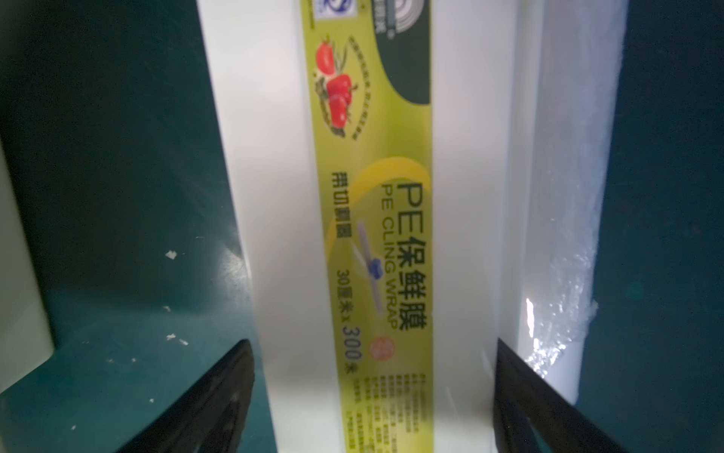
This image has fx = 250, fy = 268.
Q: Depth estimate for the spot at pixel (621, 253), please. Measure in centimetres. A rough figure will do.
A: 16 cm.
Q: How much distance separates the camera from the spot at pixel (71, 97) (centimetres)? A rough figure will do.
A: 15 cm.
Q: What is the depth value of the spot at pixel (120, 344) (centimetres)? A rough figure will do.
A: 18 cm.
Q: i need the depth for the spot at pixel (636, 196)
Measure in centimetres. A rough figure will do.
A: 16 cm.
Q: What's the distance from my viewpoint to the spot at pixel (299, 120) (centimetres)? A rough figure will do.
A: 6 cm.
Q: The spot at pixel (205, 407) is how far from the camera (centimetres)? A rough figure will do.
A: 7 cm.
Q: Looking at this photo, what's the depth of the spot at pixel (385, 197) (centimetres)? A rough figure will do.
A: 7 cm.
